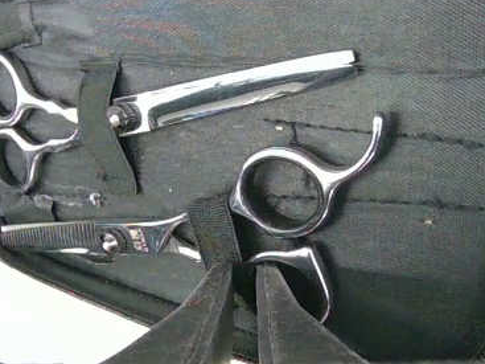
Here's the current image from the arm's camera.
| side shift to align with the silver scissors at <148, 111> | Left by 1.1 inches |
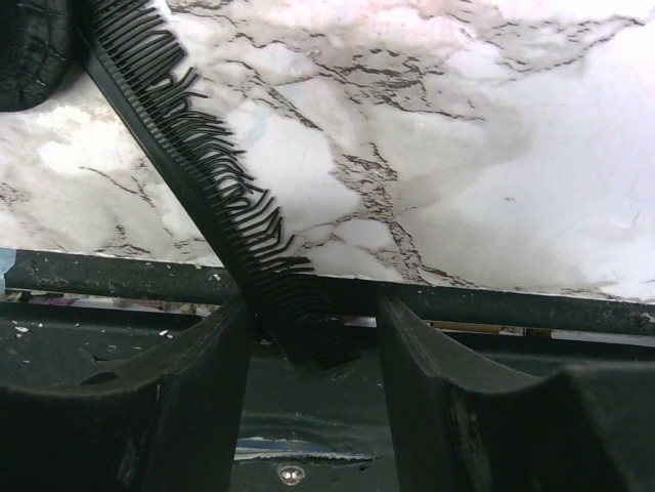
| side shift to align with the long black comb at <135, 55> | Left by 1.6 inches |
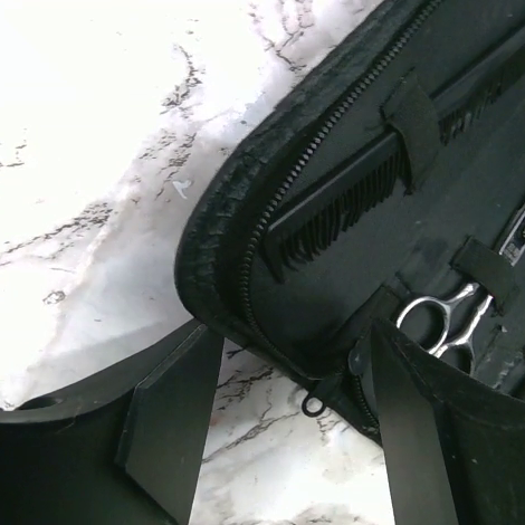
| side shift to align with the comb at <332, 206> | Right by 0.5 inches |
